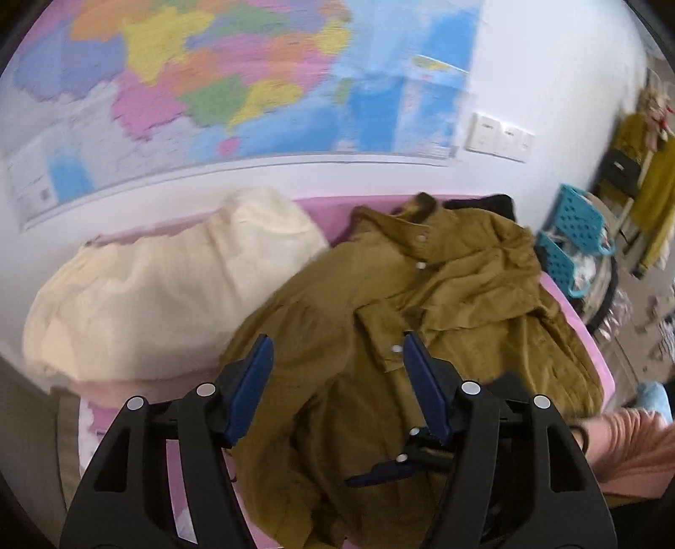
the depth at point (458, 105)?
About 38.1 centimetres from the camera.
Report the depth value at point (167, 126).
About 27.1 centimetres from the camera.
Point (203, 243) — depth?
Around 28.7 centimetres.
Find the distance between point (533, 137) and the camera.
About 46.7 centimetres from the camera.
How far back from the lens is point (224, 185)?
37.5 centimetres, roughly.
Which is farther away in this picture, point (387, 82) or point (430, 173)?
Point (430, 173) is the farther one.
